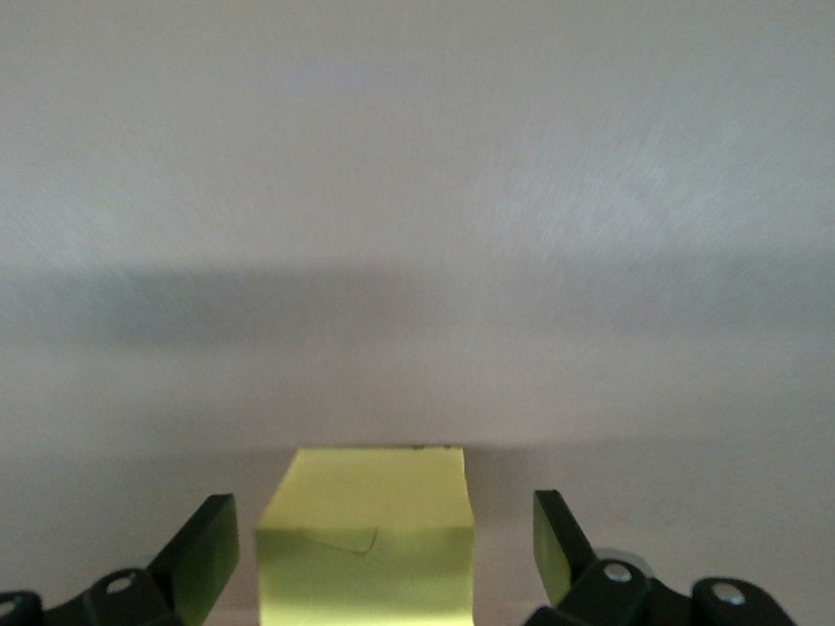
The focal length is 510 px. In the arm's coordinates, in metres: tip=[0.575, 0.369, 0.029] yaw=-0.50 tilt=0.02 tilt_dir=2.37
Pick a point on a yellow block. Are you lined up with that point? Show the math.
Yellow block: pixel (363, 535)
Where the gripper would land: (387, 498)
Gap right in the picture ≈ -0.004 m
Gap up in the picture ≈ 0.003 m
Picture right, in the arm's axes = (cos(yaw), sin(yaw)) = (cos(-0.50), sin(-0.50)) = (0.878, -0.479)
Picture up, in the arm's axes = (-sin(yaw), cos(yaw)) = (0.479, 0.878)
Move = gap right · picture right + gap up · picture up = -0.004 · (0.878, -0.479) + 0.003 · (0.479, 0.878) = (-0.002, 0.005) m
New position = tip + move = (0.575, 0.369) + (-0.002, 0.005) = (0.573, 0.374) m
Length of the move = √((-0.002)² + 0.005²) = 0.005 m
Lined up (within 0.02 m)? 0.005 < 0.02, so yes
